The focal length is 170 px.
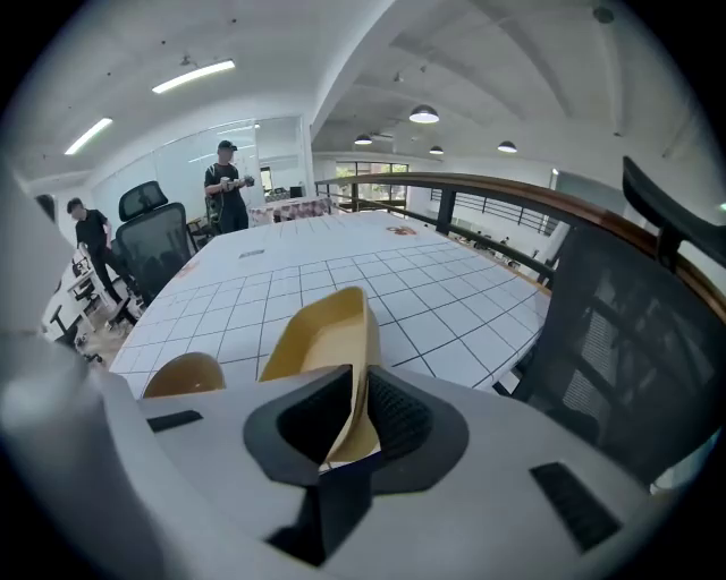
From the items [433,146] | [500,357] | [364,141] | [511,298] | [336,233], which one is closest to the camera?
[500,357]

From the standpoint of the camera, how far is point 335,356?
181 mm

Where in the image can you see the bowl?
(187,375)

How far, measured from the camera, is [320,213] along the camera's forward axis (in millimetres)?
1881

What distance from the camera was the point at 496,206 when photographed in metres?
4.602

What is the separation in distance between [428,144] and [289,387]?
7.533m

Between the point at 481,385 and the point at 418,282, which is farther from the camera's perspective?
the point at 418,282

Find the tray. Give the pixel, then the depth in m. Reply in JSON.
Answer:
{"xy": [323, 334], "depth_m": 0.217}

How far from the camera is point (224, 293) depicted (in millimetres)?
335

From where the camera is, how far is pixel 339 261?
45.3 centimetres

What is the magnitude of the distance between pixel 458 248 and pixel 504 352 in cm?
41.4

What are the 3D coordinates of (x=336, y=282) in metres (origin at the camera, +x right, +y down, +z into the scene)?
(-0.048, -0.005, 0.365)

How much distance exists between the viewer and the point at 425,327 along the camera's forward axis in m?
0.252

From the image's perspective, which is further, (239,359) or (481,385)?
(239,359)

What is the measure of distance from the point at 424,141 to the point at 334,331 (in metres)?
7.353

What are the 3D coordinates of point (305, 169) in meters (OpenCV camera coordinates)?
(-1.097, -2.402, 3.088)

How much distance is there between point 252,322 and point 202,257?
0.539 meters

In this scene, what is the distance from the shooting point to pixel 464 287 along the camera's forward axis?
13.33 inches

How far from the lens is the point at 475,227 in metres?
5.471
